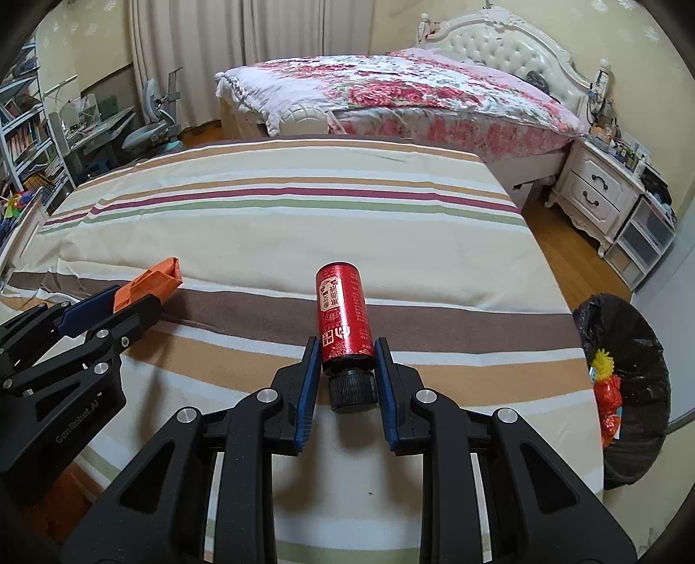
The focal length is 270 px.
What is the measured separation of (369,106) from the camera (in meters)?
0.491

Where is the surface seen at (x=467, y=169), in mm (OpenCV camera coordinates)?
(140, -130, 275)

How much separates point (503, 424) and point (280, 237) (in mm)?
182

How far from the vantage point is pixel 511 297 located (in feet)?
0.529

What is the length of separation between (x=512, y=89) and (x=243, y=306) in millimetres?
1699

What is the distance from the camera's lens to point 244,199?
231mm

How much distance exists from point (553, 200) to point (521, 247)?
1688 millimetres

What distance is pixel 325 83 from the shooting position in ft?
1.682

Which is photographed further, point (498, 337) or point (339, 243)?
point (339, 243)

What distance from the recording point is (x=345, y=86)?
49.0 centimetres

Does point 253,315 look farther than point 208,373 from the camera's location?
Yes

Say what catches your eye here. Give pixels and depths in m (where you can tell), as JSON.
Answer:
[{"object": "black bag", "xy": [625, 382]}, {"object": "red bottle", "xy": [344, 312], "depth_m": 0.118}, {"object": "white nightstand", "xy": [595, 200]}]

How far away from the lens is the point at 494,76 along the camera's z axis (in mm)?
1181

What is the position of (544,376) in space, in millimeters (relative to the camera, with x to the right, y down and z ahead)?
(121, 60, 124)

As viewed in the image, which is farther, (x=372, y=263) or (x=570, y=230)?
(x=570, y=230)

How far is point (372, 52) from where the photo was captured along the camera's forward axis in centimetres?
225.2

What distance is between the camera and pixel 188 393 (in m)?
0.120

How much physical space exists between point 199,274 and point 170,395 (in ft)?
0.294
